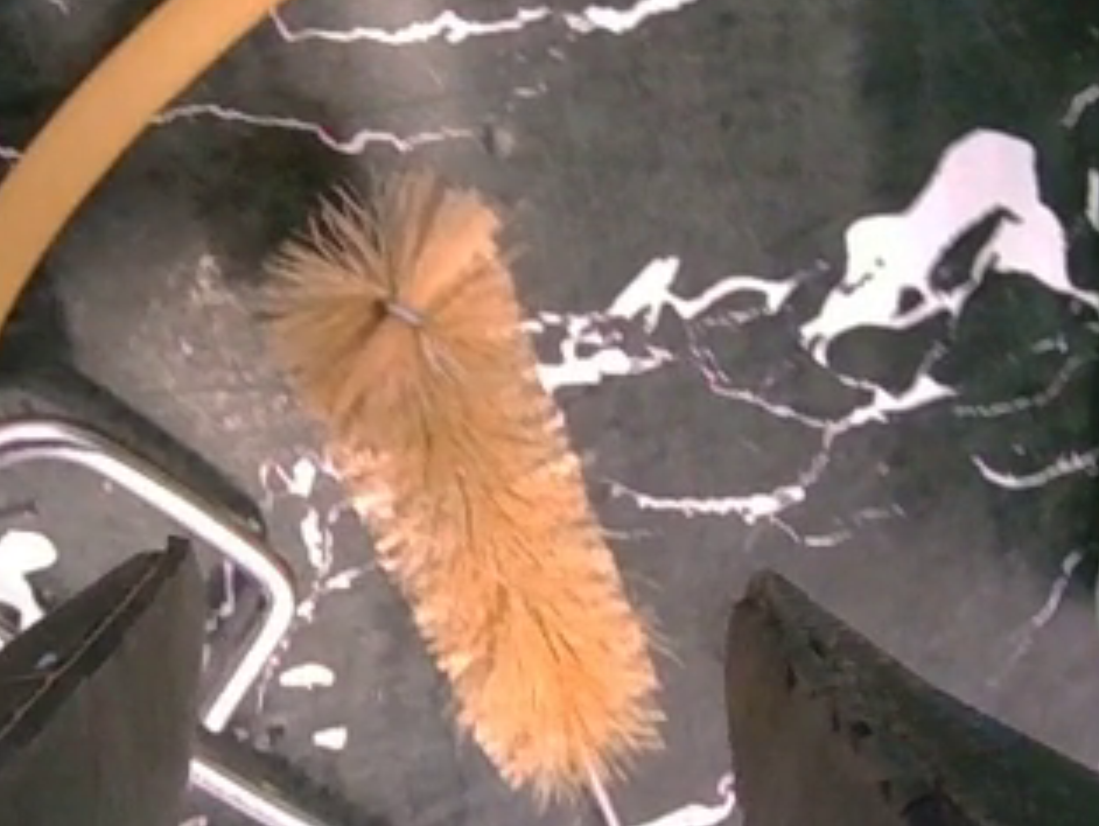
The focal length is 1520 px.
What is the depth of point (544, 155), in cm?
17.9
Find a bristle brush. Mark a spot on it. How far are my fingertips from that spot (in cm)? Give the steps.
Where the fingertips would meet: at (449, 601), depth ≈ 14.9 cm
Bristle brush: at (393, 302), depth ≈ 17.5 cm
Forward = object depth - fingertip depth = 17.5 - 14.9 = 2.6 cm
Right of the fingertips ≈ -0.7 cm
Down from the fingertips ≈ -3.1 cm
Distance = sqrt(forward^2 + right^2 + down^2) = sqrt(2.6^2 + (-0.7)^2 + (-3.1)^2) = 4.1 cm
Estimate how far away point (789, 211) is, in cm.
19.5
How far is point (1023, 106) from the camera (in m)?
0.20
